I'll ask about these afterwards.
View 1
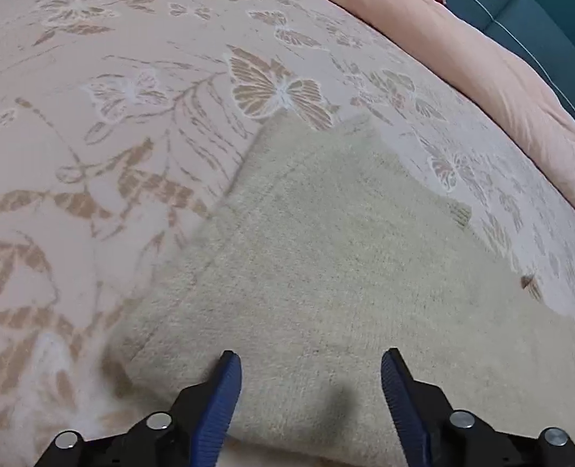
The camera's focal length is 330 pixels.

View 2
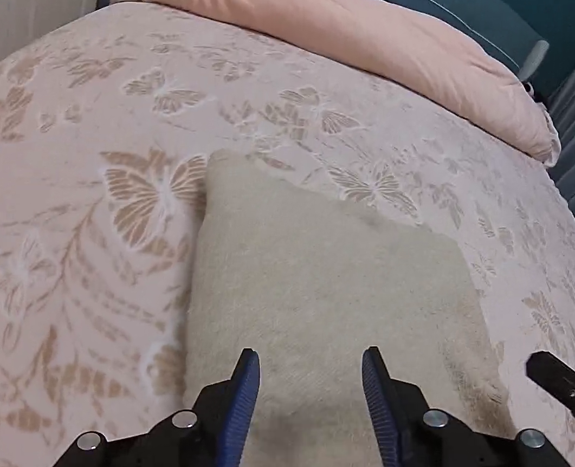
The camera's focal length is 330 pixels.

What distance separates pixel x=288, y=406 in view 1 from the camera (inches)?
4.8 in
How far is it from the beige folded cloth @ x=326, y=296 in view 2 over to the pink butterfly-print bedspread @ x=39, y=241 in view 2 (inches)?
9.1 in
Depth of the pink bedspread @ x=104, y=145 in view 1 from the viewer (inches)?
7.1 in
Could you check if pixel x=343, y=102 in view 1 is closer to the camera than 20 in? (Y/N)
Y
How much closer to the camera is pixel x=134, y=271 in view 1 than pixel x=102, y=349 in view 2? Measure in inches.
1.6 in
